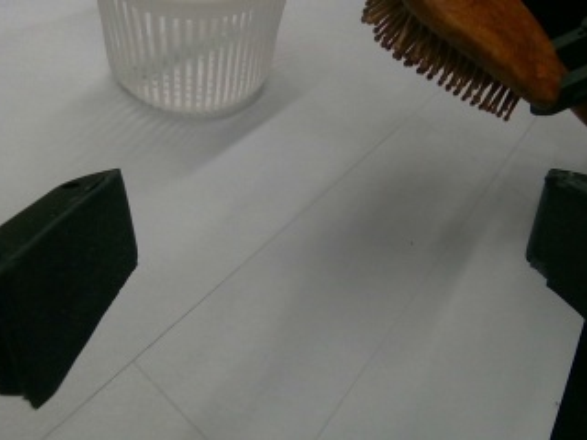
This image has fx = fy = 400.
Q: Calculate the distance from point <384, 356> to point <268, 413>. Answer in m. Answer in JSON.
A: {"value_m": 0.074}
Q: Between point <103, 369> and point <397, 228>, what's closest to the camera? Answer in JSON.
A: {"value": "point <103, 369>"}
Q: For this image, determine the depth of point <215, 21>. Answer in m. Answer in JSON.
A: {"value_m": 0.232}
Q: Could you estimate how far point <83, 263> is from the camera in m? Answer in JSON.
A: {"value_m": 0.072}
Q: Is point <268, 413> nearer the camera than point <384, 356>, or is it the reverse? Answer in JSON.
A: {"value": "point <268, 413>"}
Q: What is the depth value of point <136, 329> in m? Answer in JSON.
A: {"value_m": 0.207}
Q: Can you measure point <397, 228> to point <136, 329> in m? Answer in JSON.
A: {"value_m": 0.181}
